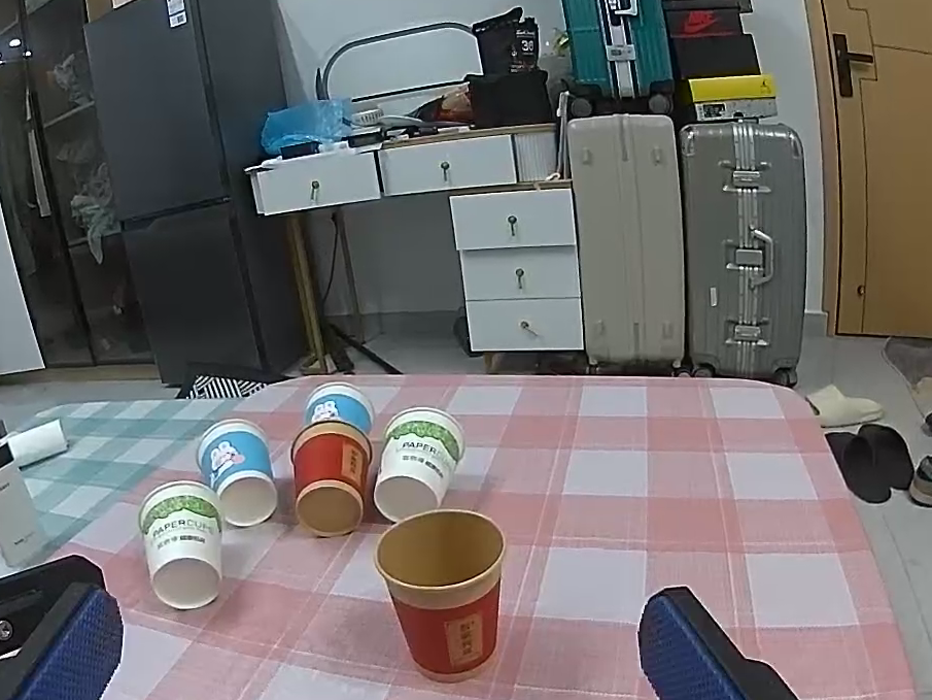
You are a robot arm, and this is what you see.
Question: Tell me if the red paper cup seen at <440, 564> is wider than 40 millimetres. (yes/no)
Answer: yes

Question: What is the distance between the red paper cup seen at <440, 564> and the fridge seen at <187, 71>, measured point to point? Measure in millimetres.
Answer: 1984 millimetres

